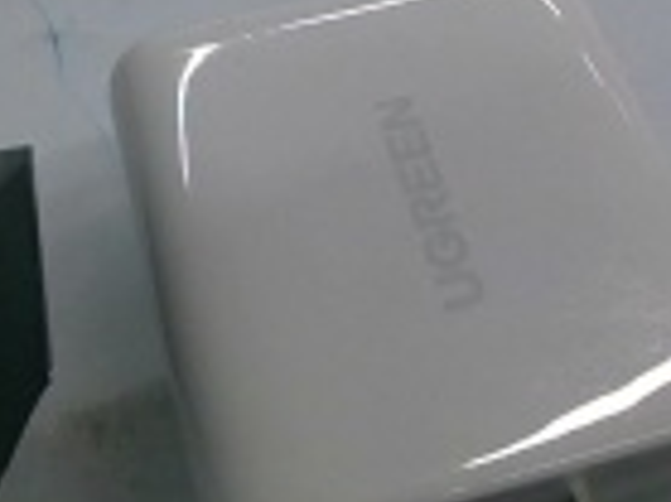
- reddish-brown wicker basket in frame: No
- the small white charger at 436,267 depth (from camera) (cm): 9.0
